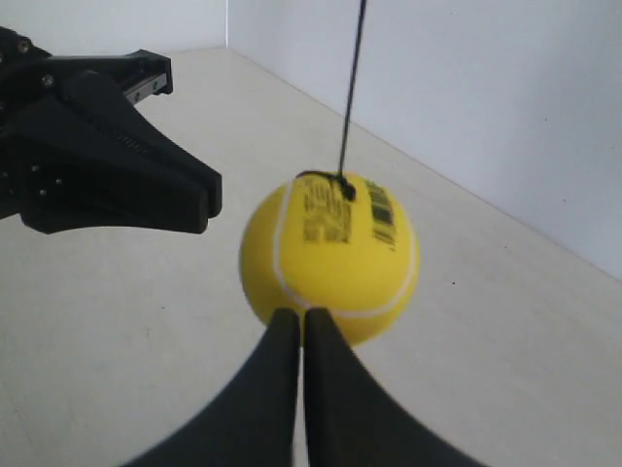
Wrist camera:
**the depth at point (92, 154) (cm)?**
Looks like 16 centimetres.

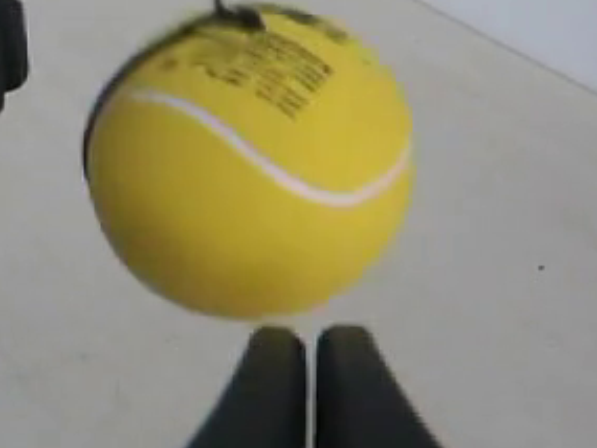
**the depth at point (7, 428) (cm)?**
Looks like 36 centimetres.

